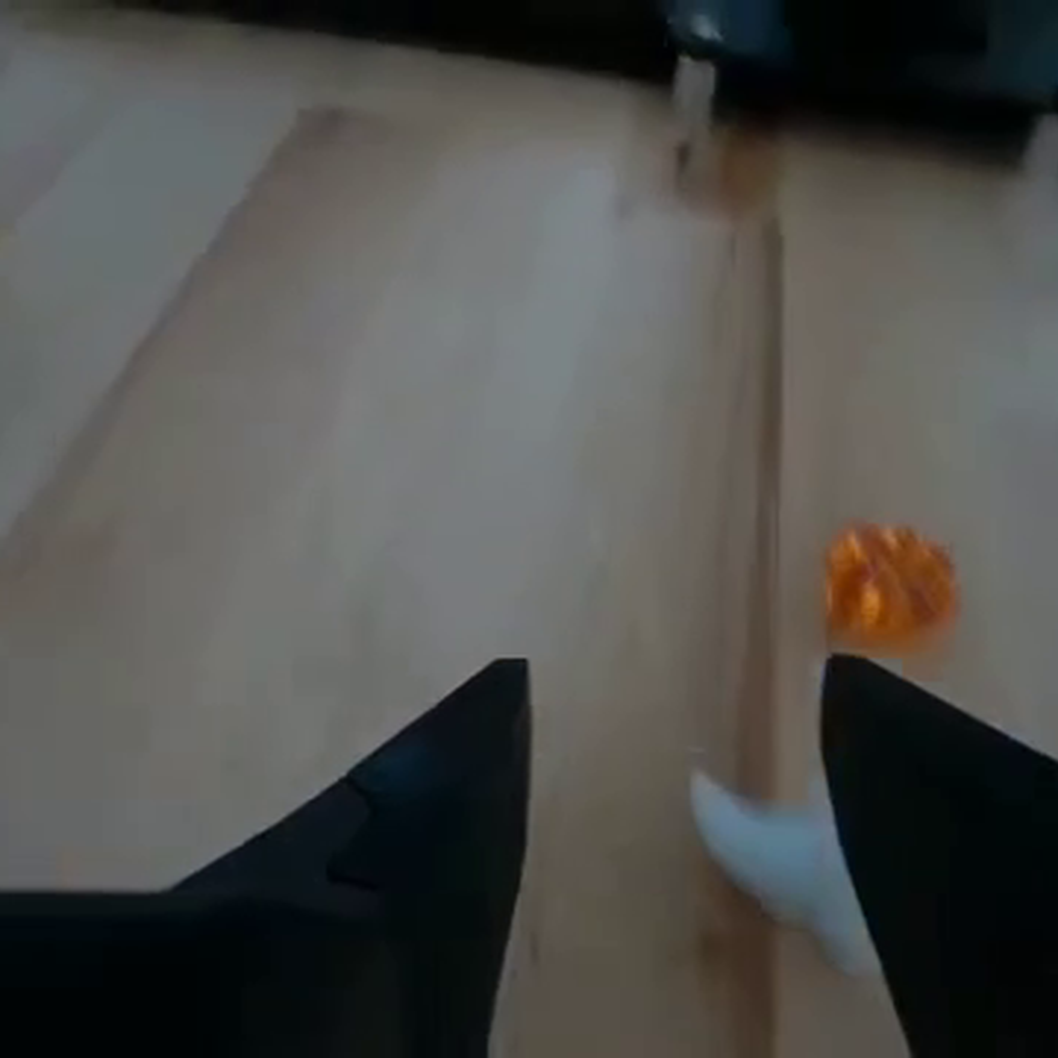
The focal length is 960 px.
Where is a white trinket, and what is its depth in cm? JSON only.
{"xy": [765, 839], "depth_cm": 13.8}
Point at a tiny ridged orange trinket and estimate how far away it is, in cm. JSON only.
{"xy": [894, 577], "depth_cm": 17.1}
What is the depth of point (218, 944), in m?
0.036
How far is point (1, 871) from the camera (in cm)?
13.3
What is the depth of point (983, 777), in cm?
7.5
